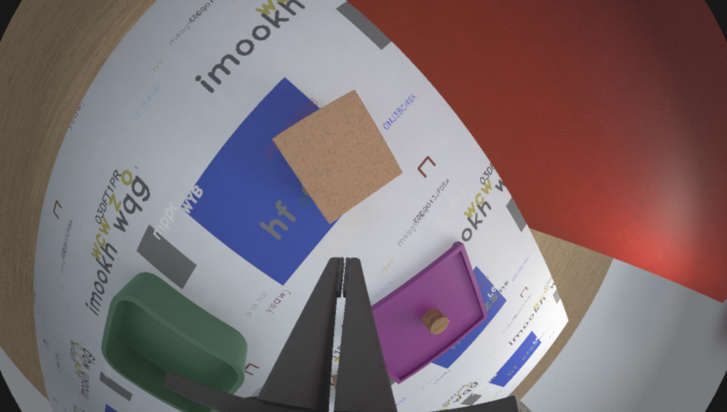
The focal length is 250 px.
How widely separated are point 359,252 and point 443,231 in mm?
114

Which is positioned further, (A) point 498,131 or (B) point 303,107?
(A) point 498,131

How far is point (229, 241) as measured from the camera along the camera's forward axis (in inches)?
9.16

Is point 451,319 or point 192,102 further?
point 451,319

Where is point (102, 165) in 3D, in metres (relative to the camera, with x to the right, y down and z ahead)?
(-0.297, -0.046, 0.166)

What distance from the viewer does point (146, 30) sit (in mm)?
151

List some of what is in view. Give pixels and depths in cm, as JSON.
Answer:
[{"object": "bin", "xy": [168, 348], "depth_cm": 22.2}, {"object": "box", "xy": [339, 155], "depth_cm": 16.8}, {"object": "cylinder", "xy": [435, 321], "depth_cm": 30.2}, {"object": "tray", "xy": [420, 296], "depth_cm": 31.6}]

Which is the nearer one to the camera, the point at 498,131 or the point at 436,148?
the point at 436,148

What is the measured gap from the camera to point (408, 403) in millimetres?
378

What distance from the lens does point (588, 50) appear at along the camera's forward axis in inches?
9.16

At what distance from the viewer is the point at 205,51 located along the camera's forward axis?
7.30 inches

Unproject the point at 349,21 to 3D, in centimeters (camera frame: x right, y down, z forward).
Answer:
(-1.6, -20.6, 22.3)

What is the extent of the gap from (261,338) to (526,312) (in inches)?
20.62

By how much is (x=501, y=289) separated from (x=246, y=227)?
41.2 cm

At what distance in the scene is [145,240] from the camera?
20.0 centimetres

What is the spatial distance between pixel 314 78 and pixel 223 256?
0.686ft

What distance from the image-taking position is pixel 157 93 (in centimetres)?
17.7

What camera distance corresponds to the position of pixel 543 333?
504 millimetres
